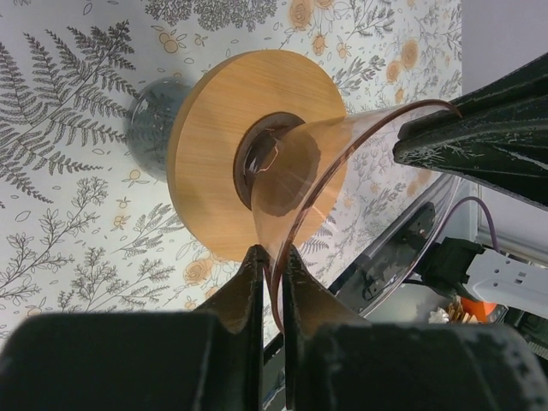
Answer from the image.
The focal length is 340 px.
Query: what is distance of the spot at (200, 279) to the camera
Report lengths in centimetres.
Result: 35.8 cm.
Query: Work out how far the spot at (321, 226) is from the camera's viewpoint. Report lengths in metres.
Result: 0.207 m.
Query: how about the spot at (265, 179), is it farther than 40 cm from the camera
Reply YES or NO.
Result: NO.
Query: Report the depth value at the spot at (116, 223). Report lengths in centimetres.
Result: 28.4 cm.
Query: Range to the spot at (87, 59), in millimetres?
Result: 236 mm.
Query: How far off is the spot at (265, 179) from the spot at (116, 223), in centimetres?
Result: 17.6 cm.
